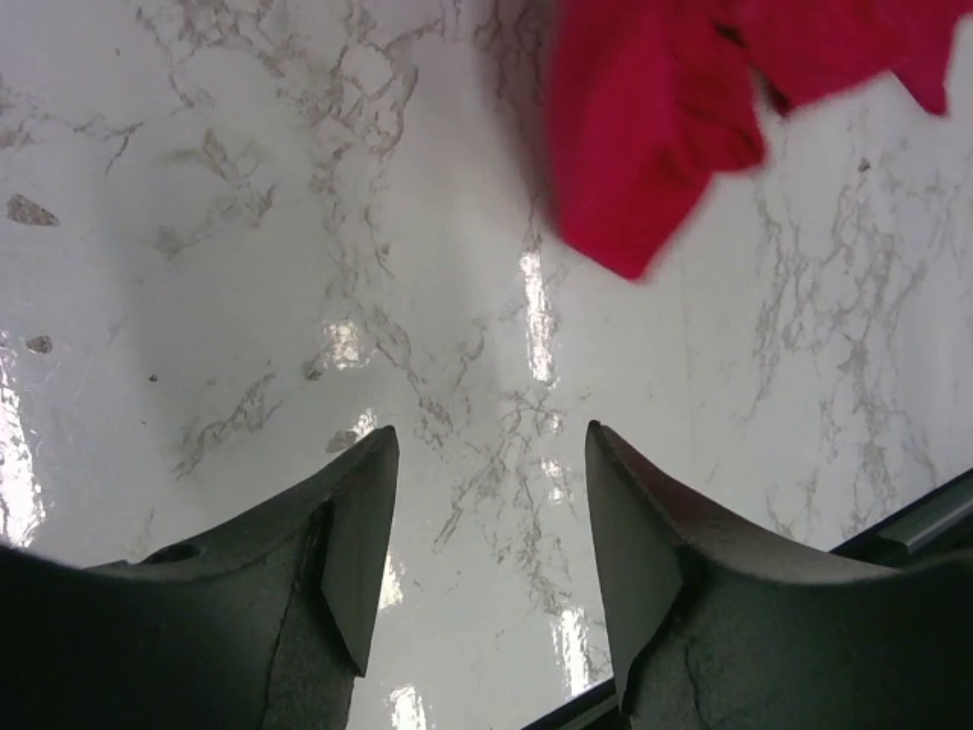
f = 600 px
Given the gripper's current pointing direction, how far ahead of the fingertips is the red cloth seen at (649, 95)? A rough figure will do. 15 cm
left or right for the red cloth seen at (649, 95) right
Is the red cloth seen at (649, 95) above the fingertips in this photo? yes
